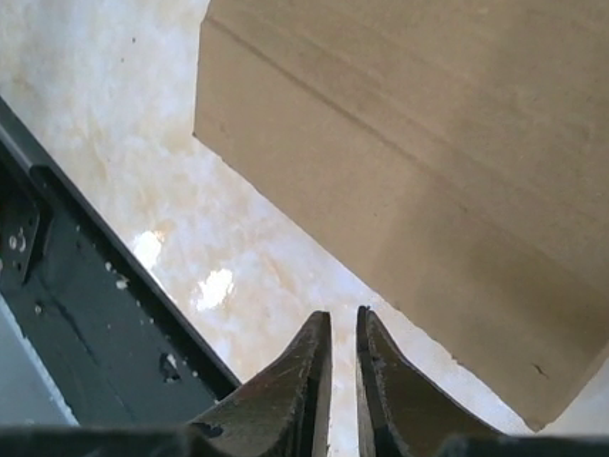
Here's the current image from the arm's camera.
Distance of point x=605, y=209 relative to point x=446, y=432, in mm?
Roughly 77mm.
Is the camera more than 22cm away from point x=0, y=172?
Yes
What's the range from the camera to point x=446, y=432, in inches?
The camera is 2.8in from point x=446, y=432.
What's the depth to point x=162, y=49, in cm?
32.5cm, roughly.
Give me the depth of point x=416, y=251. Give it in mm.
157mm or so.
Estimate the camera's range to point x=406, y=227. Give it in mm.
Estimated at 159mm.
